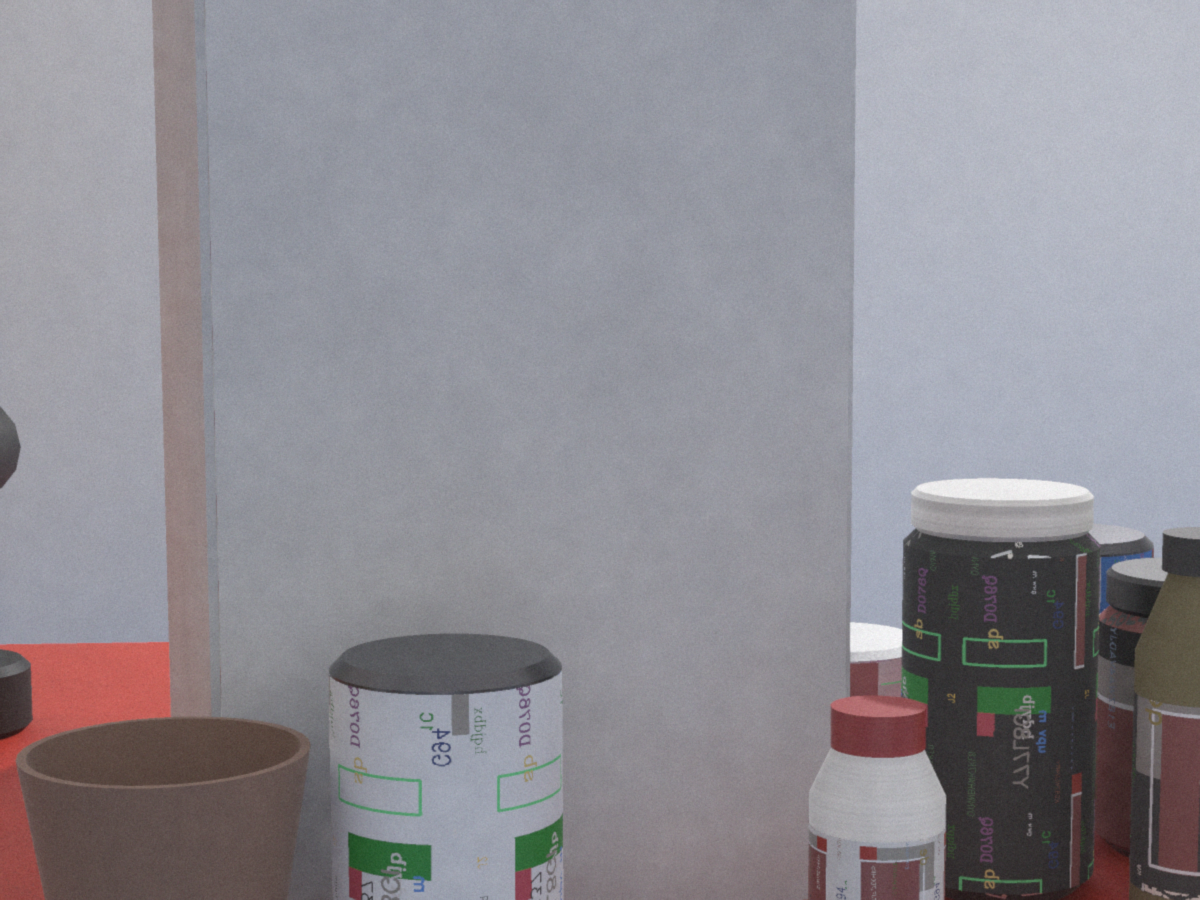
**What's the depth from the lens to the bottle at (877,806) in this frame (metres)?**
0.660

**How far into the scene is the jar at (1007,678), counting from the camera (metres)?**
0.757

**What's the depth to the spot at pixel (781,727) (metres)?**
0.770

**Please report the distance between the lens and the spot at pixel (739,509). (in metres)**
0.757

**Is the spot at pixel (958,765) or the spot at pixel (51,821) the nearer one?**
spot at pixel (51,821)

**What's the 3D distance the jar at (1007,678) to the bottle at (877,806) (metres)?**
0.117

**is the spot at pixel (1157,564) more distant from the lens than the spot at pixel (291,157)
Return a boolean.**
True

